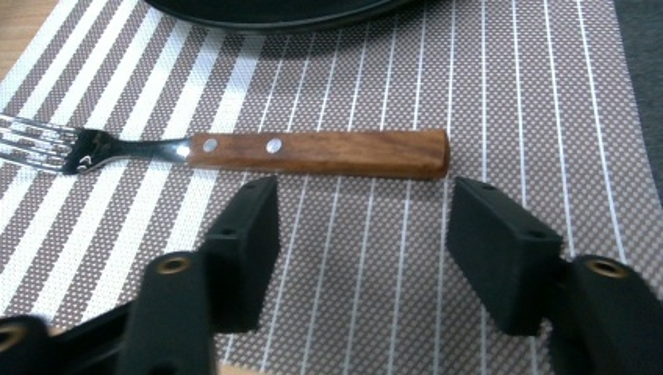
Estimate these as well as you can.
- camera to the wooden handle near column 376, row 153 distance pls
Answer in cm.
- 11 centimetres.
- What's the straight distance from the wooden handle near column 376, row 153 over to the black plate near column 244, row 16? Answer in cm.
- 9 centimetres.
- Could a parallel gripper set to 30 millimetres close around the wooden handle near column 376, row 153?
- Yes.
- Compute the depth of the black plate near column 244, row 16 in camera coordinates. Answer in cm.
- 15 centimetres.
